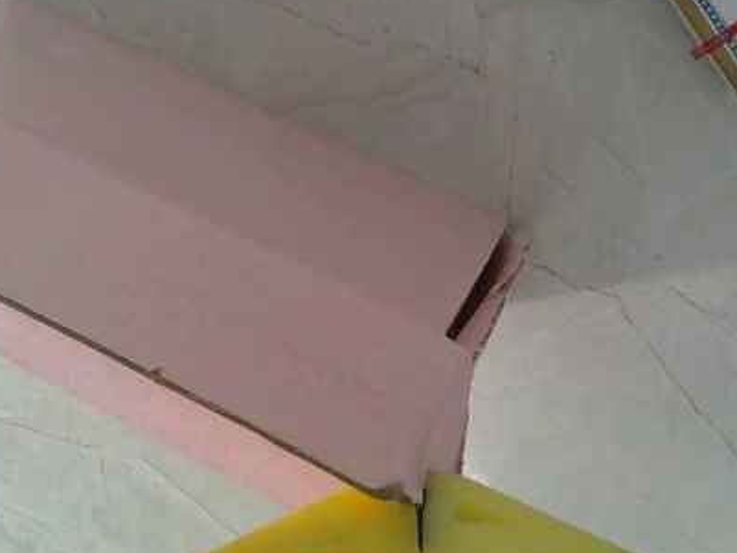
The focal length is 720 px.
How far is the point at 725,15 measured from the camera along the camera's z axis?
181 mm

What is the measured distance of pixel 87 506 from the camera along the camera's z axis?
28.9cm

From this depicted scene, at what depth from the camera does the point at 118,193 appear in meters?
0.111

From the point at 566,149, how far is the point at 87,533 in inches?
9.15

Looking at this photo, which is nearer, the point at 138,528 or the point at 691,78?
the point at 691,78

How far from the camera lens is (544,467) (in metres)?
0.239

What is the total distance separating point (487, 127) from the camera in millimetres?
221

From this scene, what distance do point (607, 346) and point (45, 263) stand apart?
0.175 m

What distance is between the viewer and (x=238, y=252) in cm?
10.4

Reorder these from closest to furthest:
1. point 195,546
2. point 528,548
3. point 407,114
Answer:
point 528,548
point 407,114
point 195,546

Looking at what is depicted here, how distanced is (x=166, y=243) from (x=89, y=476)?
214 mm

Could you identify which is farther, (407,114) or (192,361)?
(407,114)

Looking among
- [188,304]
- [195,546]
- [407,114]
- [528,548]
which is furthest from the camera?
[195,546]

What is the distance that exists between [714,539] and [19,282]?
8.73 inches

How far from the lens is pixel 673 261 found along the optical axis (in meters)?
0.215

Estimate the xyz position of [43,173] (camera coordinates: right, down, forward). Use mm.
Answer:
(-50, -16, 112)

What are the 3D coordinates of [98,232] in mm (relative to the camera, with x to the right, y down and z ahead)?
(-38, -6, 104)

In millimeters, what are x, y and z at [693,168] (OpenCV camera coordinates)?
(97, -32, 208)

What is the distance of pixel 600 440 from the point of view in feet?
0.761

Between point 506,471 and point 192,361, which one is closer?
point 192,361

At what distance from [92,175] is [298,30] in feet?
0.441

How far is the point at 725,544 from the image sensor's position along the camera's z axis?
8.99 inches

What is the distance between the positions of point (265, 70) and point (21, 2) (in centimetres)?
8.8
